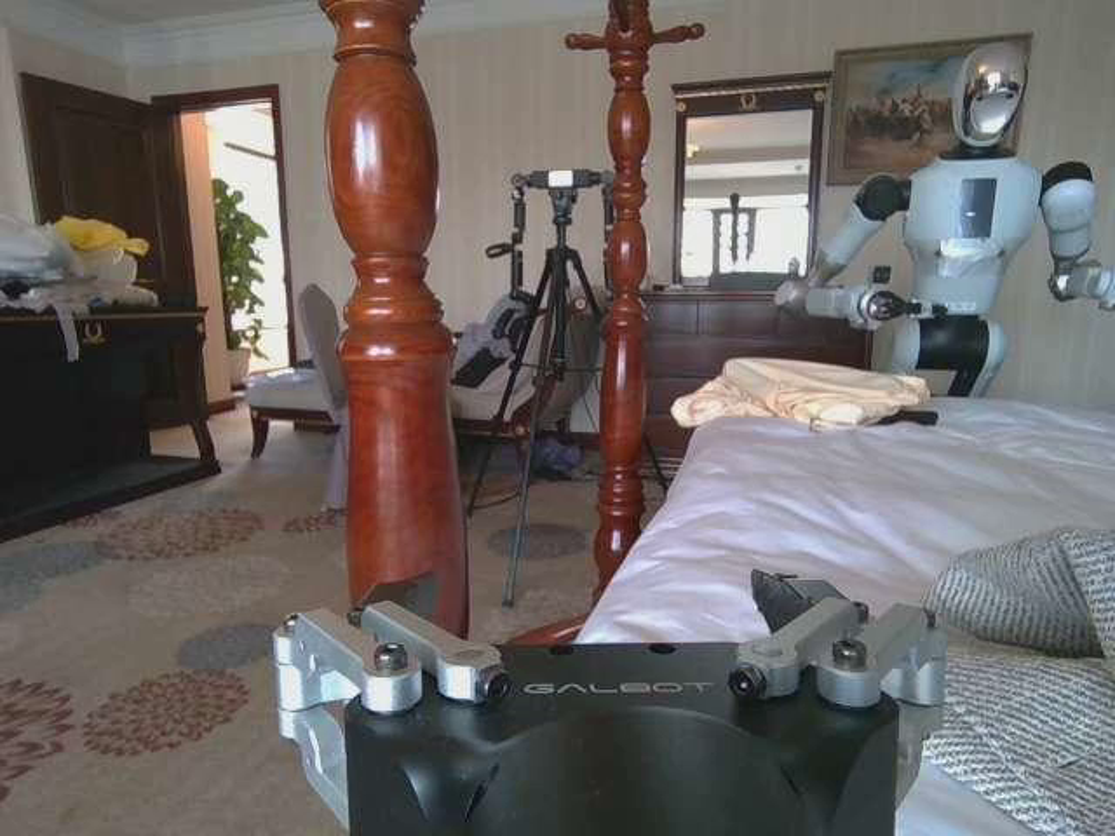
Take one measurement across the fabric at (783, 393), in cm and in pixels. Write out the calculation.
Actual size ~ 47.2 cm
Opposite edges: (694, 392), (929, 395)
Size in pixels = sqrt((929 - 694)**2 + (395 - 392)**2) = 235 px
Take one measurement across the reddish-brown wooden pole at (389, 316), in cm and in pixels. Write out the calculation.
Actual size ~ 6.8 cm
Opposite edges: (347, 319), (441, 314)
Size in pixels = sqrt((441 - 347)**2 + (319 - 314)**2) = 94 px
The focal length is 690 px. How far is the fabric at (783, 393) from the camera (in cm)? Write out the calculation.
Distance = focal length * actual size / size in pixels = 690 * 47.2 / 235 = 138.6 cm
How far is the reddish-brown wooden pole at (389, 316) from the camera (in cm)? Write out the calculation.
Distance = focal length * actual size / size in pixels = 690 * 6.8 / 94 = 49.9 cm
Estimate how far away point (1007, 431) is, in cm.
127.2
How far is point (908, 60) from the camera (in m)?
3.142
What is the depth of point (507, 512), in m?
2.757
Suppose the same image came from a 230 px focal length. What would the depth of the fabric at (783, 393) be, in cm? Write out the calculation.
Distance = focal length * actual size / size in pixels = 230 * 47.2 / 235 = 46.2 cm
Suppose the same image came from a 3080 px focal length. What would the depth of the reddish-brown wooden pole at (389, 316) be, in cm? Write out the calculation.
Distance = focal length * actual size / size in pixels = 3080 * 6.8 / 94 = 222.8 cm
